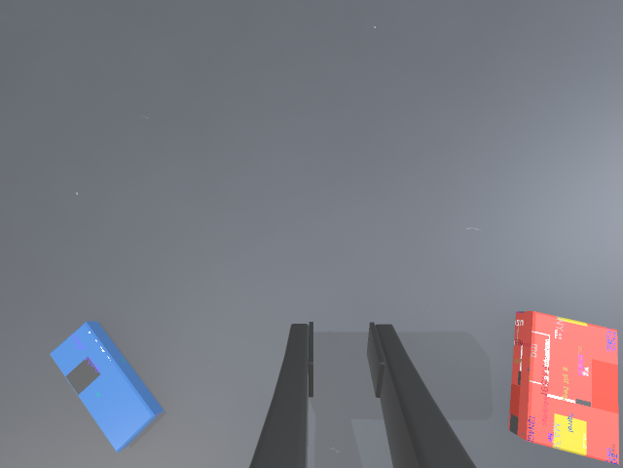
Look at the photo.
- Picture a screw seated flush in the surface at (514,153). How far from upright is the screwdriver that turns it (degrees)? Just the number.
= 0
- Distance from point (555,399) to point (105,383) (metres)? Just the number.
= 0.19
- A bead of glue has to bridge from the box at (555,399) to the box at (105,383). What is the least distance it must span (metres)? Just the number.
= 0.15
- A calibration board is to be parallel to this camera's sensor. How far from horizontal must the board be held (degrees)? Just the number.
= 15
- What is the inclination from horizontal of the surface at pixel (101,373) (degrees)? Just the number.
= 0
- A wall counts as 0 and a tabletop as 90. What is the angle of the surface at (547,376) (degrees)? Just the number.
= 90
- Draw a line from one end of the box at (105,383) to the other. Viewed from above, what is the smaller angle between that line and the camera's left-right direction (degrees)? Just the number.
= 46
